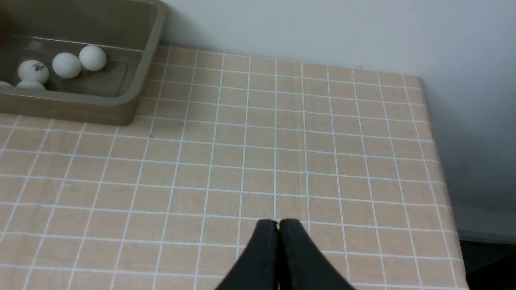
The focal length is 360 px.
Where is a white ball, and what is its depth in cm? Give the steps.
Position in the image: (65, 63)
Opposite edges: (66, 52), (66, 78)
Size in pixels = 78 - 52 = 26 px
Actual size ~ 4.0 cm
Distance from the camera = focal length * actual size / size in pixels = 360 * 4.0 / 26 = 55.4 cm
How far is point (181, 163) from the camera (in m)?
0.53
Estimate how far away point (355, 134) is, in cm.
60.3
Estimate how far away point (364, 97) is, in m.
0.65
